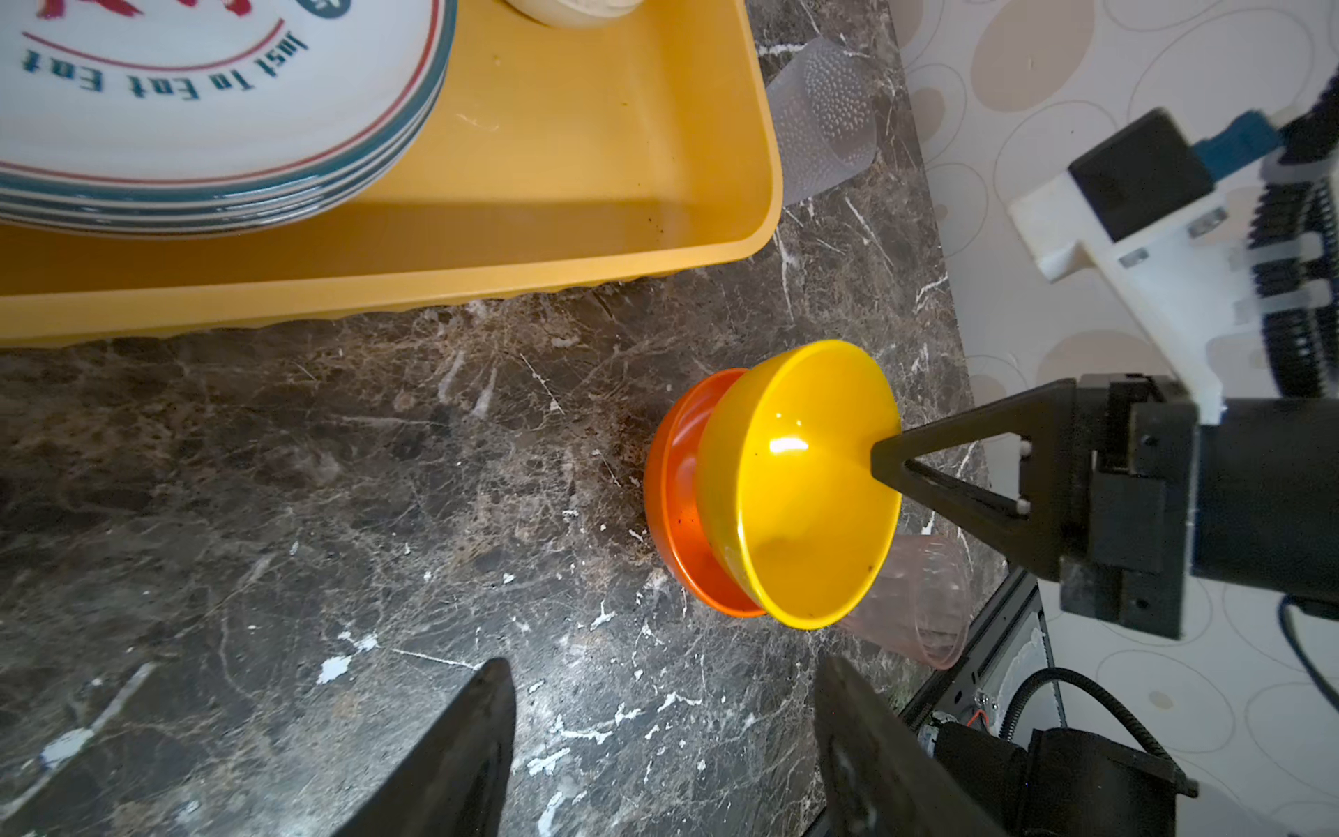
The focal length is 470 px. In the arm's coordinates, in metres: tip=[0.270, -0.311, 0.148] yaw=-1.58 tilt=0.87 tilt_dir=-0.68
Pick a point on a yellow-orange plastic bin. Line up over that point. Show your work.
Yellow-orange plastic bin: at (593, 164)
Spot straight below the gripper: (469, 593)
Offset right in the image ≈ 0.050 m
Offset up in the image ≈ 0.209 m
Image right, in the arm's axes = (cos(yaw), sin(yaw)) = (cos(-1.58), sin(-1.58)) = (-0.009, -1.000)
Image up, in the arm's axes = (-sin(yaw), cos(yaw)) = (1.000, -0.009)
Move = offset right × image right + offset up × image up = 0.050 × (-0.009, -1.000) + 0.209 × (1.000, -0.009) = (0.209, -0.052) m
Target = tip + move = (0.270, -0.311) + (0.209, -0.052) = (0.479, -0.363) m
Distance to move = √(0.209² + (-0.052)²) = 0.215 m
Lined up already (within 0.02 m)? 0.215 ≥ 0.02, so no
